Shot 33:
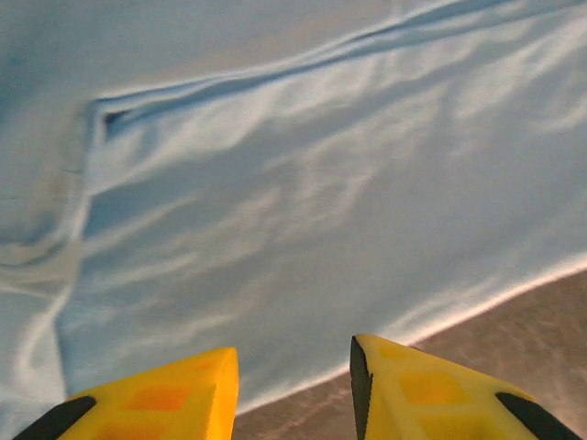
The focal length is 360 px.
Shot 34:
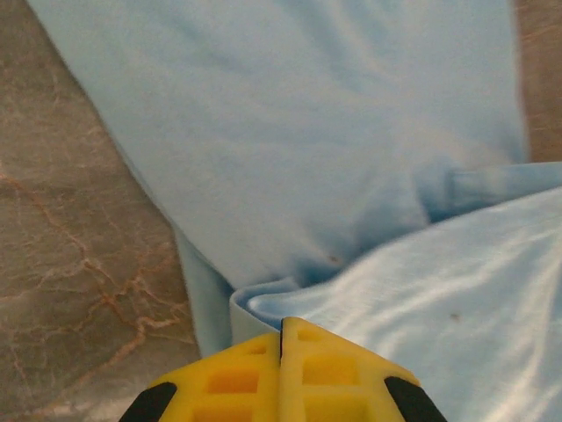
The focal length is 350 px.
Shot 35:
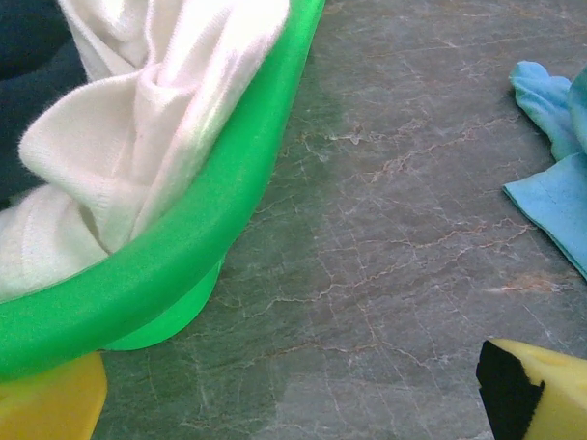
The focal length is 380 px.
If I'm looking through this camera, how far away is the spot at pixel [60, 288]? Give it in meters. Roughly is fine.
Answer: approximately 0.07 meters
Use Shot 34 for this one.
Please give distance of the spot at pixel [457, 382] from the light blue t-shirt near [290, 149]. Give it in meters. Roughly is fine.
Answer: approximately 0.15 meters
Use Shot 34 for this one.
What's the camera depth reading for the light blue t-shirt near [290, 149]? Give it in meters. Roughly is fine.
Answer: approximately 0.15 meters
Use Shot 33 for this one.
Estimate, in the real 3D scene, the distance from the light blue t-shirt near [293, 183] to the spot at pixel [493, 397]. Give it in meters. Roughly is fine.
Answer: approximately 0.08 meters
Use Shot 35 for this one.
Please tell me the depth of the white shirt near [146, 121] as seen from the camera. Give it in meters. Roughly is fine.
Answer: approximately 0.08 meters
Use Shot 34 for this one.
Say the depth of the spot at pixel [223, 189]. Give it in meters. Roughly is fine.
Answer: approximately 0.13 meters
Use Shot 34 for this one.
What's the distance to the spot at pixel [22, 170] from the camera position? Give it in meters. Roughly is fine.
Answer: approximately 0.11 meters
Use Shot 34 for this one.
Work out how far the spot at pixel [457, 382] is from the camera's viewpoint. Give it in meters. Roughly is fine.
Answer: approximately 0.18 meters
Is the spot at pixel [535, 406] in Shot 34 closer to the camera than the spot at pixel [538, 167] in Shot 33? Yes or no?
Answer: no
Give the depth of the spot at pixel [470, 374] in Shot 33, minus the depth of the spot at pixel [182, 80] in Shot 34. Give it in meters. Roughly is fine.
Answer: -0.06 meters
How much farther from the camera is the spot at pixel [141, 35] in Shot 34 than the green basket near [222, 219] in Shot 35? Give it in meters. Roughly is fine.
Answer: 0.04 meters
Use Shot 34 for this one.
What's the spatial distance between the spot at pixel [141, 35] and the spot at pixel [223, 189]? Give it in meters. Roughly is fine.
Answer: approximately 0.06 meters
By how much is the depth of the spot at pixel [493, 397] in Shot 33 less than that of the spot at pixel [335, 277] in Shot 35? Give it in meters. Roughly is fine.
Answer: 0.12 meters
